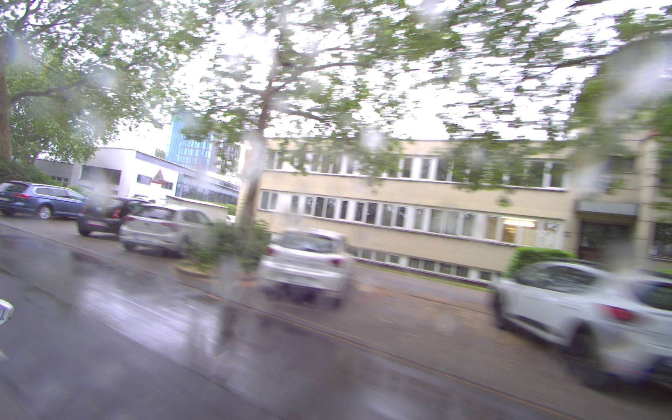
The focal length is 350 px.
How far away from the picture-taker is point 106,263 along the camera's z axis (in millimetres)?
8385

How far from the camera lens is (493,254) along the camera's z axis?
17495 mm

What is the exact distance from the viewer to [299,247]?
6789mm

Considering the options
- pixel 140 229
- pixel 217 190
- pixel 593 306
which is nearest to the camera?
pixel 593 306

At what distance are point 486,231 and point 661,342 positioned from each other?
16.6m

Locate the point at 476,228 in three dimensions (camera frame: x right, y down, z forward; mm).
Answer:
(7254, 440, 18026)

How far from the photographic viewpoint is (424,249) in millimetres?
19127

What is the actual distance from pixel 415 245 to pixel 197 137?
484 inches

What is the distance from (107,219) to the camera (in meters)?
11.4

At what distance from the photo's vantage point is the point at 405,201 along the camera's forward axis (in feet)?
65.2

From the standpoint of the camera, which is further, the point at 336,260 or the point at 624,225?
the point at 624,225

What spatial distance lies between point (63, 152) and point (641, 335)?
58710mm

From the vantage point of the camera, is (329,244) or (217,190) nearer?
(329,244)

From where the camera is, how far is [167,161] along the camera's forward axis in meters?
65.9

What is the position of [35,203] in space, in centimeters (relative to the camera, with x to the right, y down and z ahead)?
(-1207, -63, 1382)

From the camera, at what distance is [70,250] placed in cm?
891

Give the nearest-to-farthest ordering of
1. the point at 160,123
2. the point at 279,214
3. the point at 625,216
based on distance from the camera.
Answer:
the point at 160,123 → the point at 625,216 → the point at 279,214

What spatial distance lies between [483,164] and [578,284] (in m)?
4.48

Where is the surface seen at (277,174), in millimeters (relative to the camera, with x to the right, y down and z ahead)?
(-4246, -3066, 24348)

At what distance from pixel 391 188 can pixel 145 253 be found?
13.7 meters

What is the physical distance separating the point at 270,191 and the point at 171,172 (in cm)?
5121

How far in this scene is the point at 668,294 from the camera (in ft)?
14.1

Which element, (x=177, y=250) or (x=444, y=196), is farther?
(x=444, y=196)
